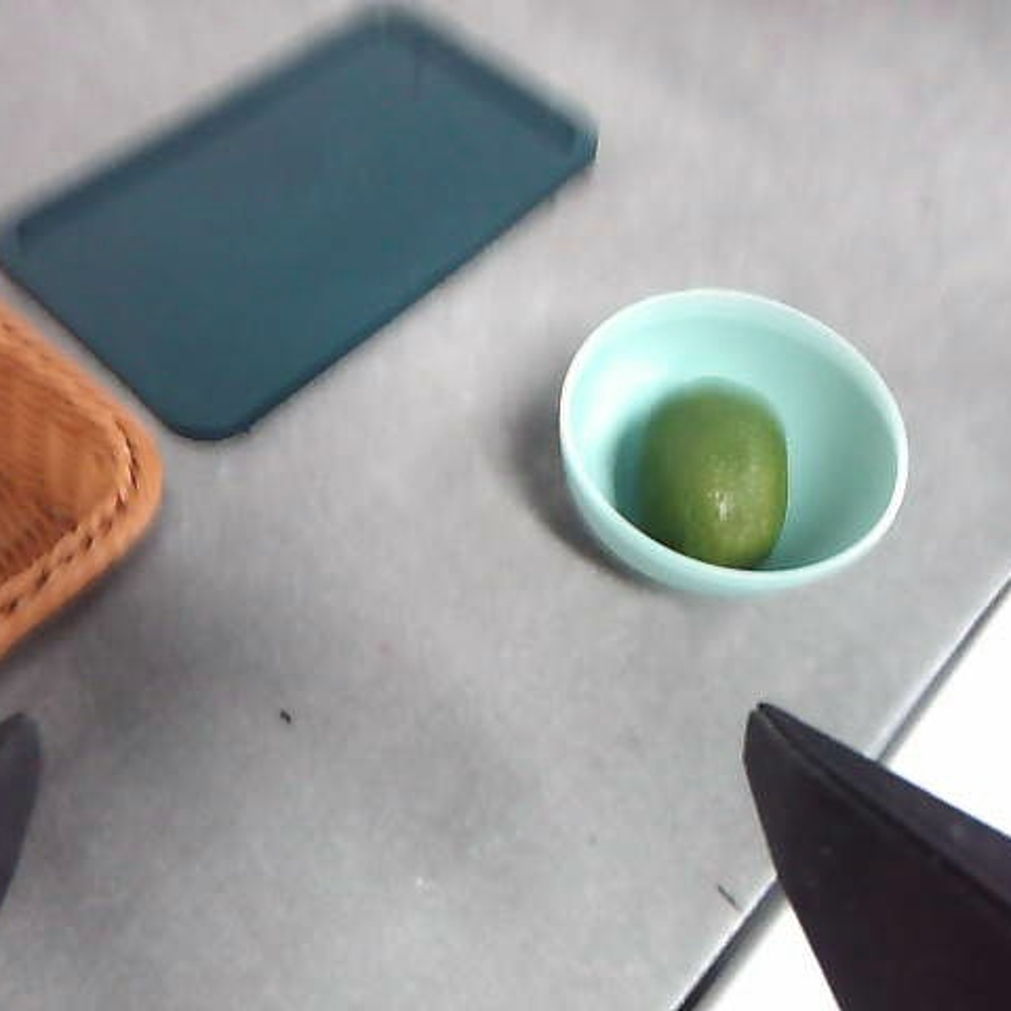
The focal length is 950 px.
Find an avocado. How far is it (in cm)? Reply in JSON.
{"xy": [719, 472], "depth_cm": 34.4}
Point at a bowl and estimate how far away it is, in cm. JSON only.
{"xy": [611, 380], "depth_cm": 40.5}
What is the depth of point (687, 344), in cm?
39.5
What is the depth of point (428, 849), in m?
0.32
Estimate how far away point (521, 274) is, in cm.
44.5
